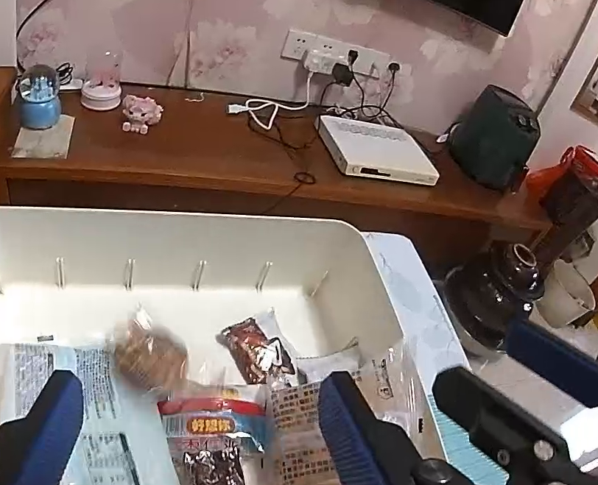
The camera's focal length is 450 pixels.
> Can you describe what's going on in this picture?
A gripper is over a large cream-white bin holding several packaged items, with a brown wooden shelf and pink floral wallpaper behind it.
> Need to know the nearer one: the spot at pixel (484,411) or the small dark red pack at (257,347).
the spot at pixel (484,411)
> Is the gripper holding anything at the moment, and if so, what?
No clear grip on anything visible.
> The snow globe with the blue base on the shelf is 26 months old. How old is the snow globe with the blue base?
The snow globe is 26 months old.
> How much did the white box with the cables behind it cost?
Can't tell from the photo.
